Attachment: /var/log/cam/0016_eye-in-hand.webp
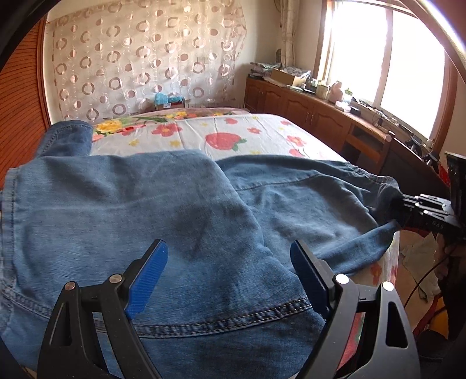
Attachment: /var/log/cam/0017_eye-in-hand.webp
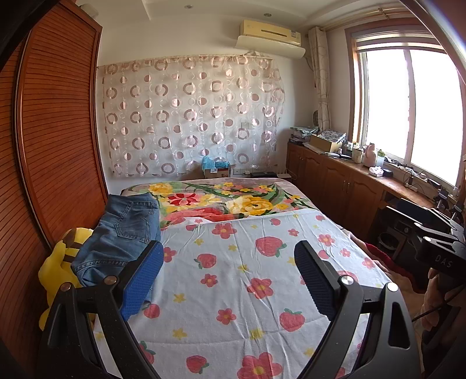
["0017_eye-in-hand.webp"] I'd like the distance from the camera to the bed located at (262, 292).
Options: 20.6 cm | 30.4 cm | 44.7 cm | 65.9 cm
30.4 cm
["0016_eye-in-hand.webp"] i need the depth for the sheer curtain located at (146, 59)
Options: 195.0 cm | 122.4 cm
122.4 cm
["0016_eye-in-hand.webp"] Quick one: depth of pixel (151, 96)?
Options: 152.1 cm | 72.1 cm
152.1 cm
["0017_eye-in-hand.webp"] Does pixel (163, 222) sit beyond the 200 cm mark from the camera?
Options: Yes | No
No
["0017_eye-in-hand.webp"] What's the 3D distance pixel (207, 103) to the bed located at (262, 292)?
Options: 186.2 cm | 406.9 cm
186.2 cm
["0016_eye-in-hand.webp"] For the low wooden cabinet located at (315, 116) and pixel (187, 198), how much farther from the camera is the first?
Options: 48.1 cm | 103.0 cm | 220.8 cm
103.0 cm
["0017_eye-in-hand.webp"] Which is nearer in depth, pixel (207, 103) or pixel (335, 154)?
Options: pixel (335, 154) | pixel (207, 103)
pixel (335, 154)
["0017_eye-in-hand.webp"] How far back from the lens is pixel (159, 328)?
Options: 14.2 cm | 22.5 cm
22.5 cm
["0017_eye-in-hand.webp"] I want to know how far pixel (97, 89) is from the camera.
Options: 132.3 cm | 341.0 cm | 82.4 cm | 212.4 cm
132.3 cm
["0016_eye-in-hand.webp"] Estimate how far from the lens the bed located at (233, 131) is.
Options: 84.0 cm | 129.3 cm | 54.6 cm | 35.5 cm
35.5 cm
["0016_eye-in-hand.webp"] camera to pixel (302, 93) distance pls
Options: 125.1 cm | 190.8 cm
125.1 cm
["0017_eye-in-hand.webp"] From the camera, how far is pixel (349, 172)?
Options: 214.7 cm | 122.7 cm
122.7 cm
